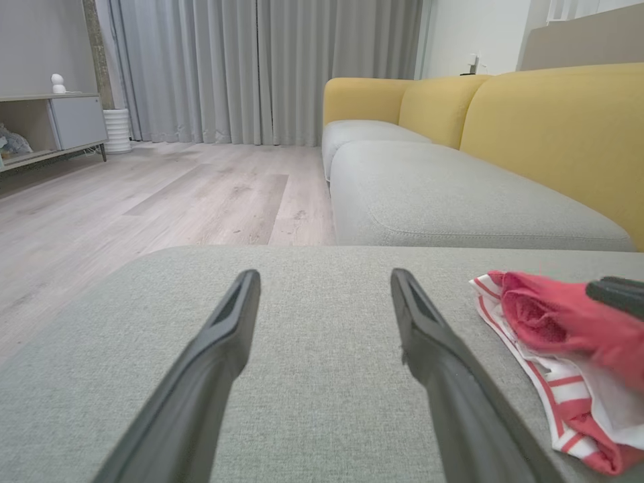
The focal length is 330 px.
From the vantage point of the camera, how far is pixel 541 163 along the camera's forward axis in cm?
99.7

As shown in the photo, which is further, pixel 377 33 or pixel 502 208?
pixel 377 33

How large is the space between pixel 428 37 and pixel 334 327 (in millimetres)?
3472

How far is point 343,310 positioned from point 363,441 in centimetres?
12.6

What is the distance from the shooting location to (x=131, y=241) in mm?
1282

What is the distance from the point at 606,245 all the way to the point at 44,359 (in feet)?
2.83

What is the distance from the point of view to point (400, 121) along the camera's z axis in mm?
2629

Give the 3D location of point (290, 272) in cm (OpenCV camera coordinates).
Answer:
(-3.5, 3.5, 36.9)

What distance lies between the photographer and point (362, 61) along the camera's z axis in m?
3.32

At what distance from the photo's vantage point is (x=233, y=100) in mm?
3423

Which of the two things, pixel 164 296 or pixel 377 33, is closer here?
pixel 164 296

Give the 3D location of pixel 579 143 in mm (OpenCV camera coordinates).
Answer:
(683, -260, 852)

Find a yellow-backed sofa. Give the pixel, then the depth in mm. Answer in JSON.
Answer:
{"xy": [566, 134], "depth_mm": 902}

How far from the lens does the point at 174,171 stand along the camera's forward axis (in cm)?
236.0

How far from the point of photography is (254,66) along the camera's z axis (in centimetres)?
330.1

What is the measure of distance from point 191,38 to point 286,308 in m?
3.73

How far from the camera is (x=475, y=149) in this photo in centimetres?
142.7

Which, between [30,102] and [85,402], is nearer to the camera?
[85,402]
